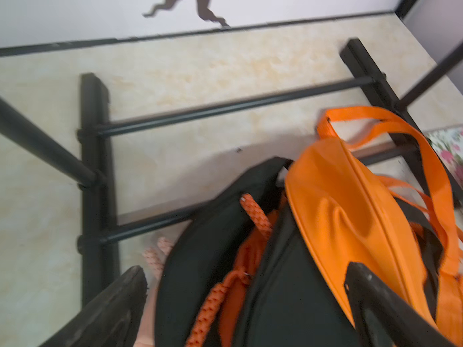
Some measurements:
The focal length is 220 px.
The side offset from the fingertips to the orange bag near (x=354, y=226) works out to four inches to the right.
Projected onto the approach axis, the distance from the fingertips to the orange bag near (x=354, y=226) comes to four inches.
